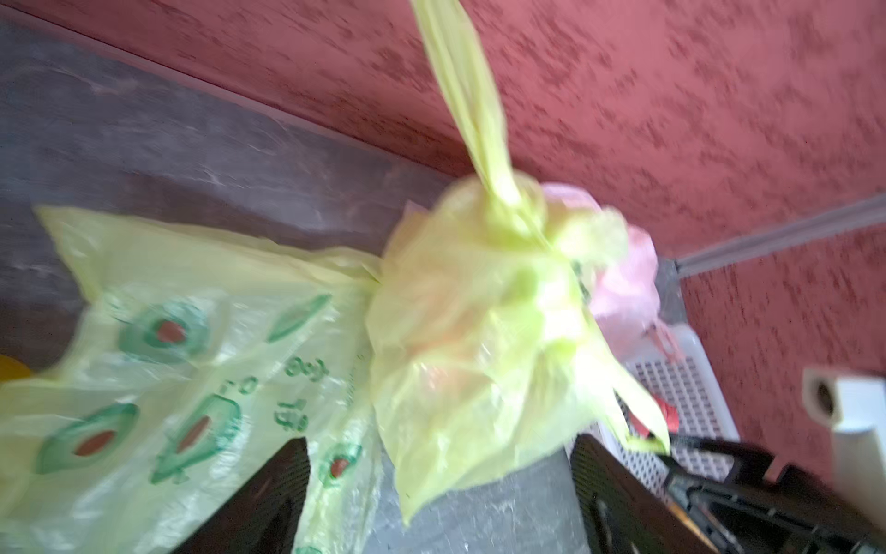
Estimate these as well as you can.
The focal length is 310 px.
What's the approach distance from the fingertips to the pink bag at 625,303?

Estimated 19.2 cm.

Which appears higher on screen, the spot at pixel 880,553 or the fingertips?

The fingertips are higher in the photo.

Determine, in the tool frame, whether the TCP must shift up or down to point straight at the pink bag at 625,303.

Shift down.

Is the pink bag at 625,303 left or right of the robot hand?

I'd say right.

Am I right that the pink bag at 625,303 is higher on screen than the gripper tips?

Yes.

